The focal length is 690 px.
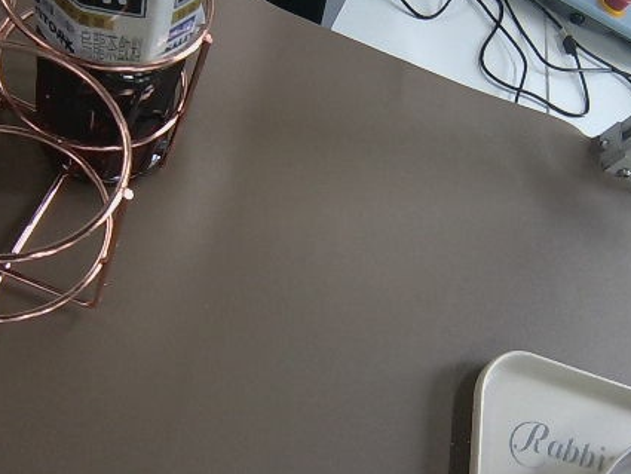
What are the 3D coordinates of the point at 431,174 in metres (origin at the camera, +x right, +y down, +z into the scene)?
(0.076, -0.041, 0.449)

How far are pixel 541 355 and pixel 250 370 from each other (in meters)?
0.175

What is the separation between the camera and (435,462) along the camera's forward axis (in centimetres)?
36.8

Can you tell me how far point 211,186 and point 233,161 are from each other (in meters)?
0.023

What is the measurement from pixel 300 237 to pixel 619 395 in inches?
8.72

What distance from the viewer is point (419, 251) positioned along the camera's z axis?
42.0 centimetres

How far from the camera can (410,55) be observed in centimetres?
64.5

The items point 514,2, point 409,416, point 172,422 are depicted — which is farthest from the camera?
point 514,2

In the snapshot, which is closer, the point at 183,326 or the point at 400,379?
the point at 183,326

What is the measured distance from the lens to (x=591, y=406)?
1.381ft

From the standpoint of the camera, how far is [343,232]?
40.5 cm

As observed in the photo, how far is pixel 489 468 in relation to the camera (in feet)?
1.238

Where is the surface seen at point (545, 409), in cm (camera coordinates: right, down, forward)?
(13.5, 10.1, 40.7)

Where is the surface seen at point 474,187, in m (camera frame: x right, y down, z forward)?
(0.106, -0.033, 0.458)

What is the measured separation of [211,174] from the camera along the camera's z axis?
38.7cm

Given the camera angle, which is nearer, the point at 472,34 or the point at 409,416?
the point at 409,416

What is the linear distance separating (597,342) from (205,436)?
0.261 metres

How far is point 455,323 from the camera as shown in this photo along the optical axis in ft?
1.341

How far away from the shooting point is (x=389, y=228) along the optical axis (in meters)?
0.418

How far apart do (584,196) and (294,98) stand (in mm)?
223

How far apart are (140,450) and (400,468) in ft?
0.433

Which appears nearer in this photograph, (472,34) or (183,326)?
(183,326)

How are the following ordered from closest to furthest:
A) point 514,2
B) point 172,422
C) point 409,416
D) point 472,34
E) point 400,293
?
point 172,422, point 409,416, point 400,293, point 472,34, point 514,2
